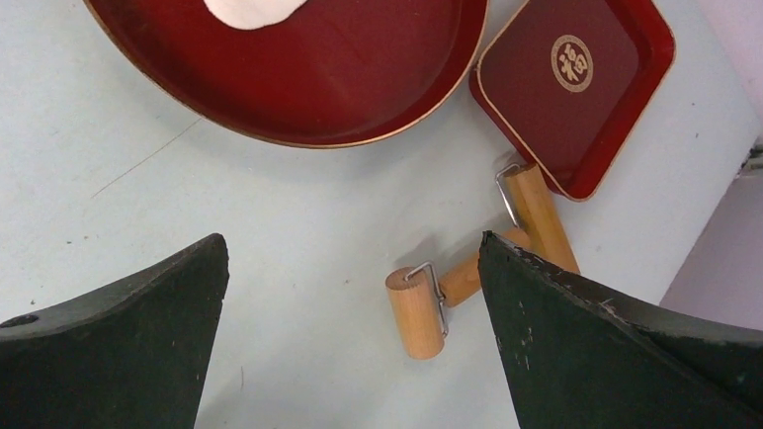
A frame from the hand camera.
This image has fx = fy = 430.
[request] Working rightmost-first in the camera view, which should be grasped before the other, the gold emblem or the wooden roller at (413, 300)?
[reply] the gold emblem
[request] In OpenGL-style texture coordinates with v = 0 at the bottom of the image, which has the greater v, the wooden roller or the gold emblem?
[reply] the gold emblem
[request] Were the wrist camera rolled upside down about its lens axis, would the wooden roller show up to the right or left of the gold emblem?
[reply] right
